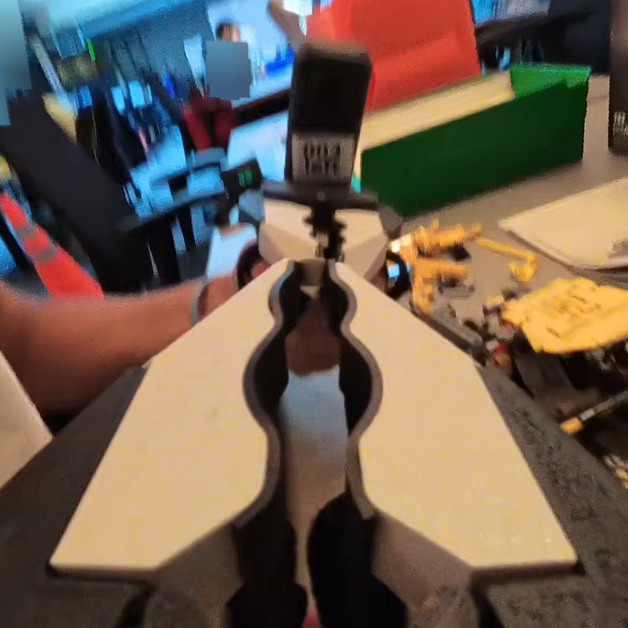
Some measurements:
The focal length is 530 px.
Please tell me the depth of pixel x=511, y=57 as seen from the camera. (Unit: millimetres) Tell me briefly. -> Looking through the camera, pixel x=511, y=57 is about 1862 millimetres away.
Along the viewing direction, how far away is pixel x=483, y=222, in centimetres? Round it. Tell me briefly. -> From the lens, pixel x=483, y=222 is about 58 centimetres away.
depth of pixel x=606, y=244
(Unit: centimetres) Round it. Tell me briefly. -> Looking through the camera, pixel x=606, y=244 is about 45 centimetres away.
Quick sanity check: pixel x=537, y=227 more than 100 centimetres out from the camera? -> No
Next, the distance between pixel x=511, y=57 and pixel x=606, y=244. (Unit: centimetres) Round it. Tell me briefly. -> Measured in 3D, the distance from pixel x=511, y=57 to pixel x=606, y=244 is 171 centimetres.
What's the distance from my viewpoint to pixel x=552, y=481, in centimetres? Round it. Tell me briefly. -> Relative to the camera, pixel x=552, y=481 sits at a depth of 7 centimetres.
